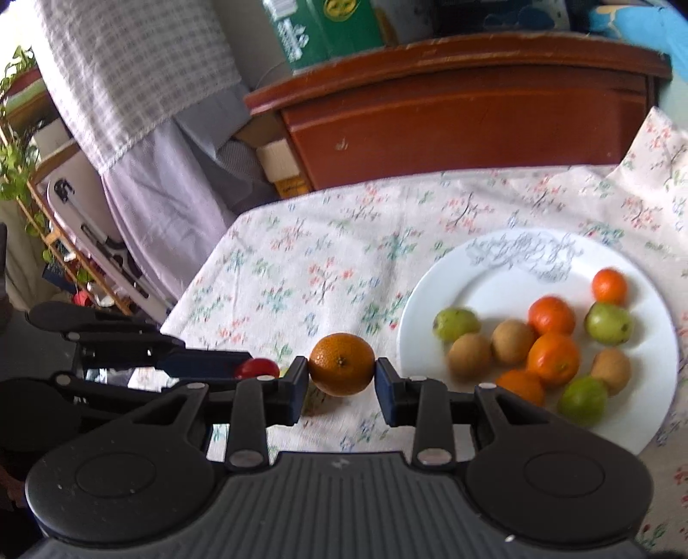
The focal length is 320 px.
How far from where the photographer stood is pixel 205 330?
0.311 m

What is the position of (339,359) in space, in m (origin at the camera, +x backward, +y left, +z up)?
(-0.144, 0.000, -0.032)

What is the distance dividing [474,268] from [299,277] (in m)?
0.168

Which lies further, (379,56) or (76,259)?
(76,259)

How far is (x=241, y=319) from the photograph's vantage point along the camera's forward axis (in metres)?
0.306

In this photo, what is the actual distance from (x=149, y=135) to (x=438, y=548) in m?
0.632

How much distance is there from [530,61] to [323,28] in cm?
20.2

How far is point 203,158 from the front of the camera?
0.502 m

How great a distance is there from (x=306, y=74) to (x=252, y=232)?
222 mm

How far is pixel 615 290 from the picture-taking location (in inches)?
6.13

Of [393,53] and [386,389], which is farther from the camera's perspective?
[393,53]

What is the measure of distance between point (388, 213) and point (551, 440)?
31.1cm

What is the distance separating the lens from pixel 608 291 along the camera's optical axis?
0.159 metres

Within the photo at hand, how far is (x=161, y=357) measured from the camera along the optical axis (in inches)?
6.20

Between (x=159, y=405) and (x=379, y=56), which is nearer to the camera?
(x=159, y=405)

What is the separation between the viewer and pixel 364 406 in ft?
0.657

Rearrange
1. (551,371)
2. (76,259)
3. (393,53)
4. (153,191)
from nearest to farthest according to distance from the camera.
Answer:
(551,371)
(393,53)
(153,191)
(76,259)

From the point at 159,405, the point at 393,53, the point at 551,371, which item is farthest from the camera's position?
the point at 393,53

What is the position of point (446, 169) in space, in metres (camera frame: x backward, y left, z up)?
(-0.337, -0.122, 0.139)

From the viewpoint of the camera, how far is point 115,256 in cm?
69.0

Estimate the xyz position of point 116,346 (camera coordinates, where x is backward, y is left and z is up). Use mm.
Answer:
(-143, 122, -31)

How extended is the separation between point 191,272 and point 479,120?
0.600 m

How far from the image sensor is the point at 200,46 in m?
0.434
